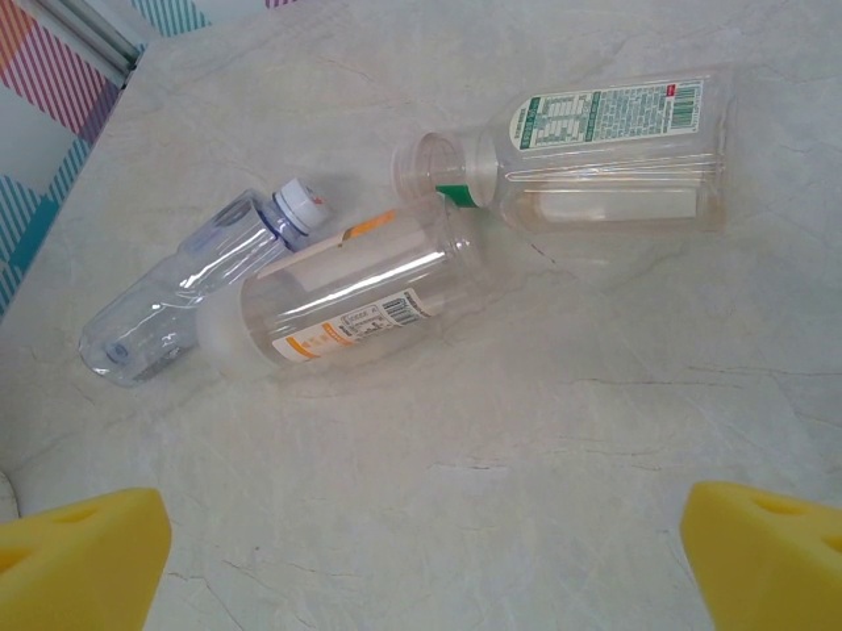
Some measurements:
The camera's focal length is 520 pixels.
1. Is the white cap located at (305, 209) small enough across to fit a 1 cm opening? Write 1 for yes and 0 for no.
0
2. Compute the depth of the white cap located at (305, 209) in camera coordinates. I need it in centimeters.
I'd estimate 31.1 cm.
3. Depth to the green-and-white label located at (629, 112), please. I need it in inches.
About 8.3 in from the camera.
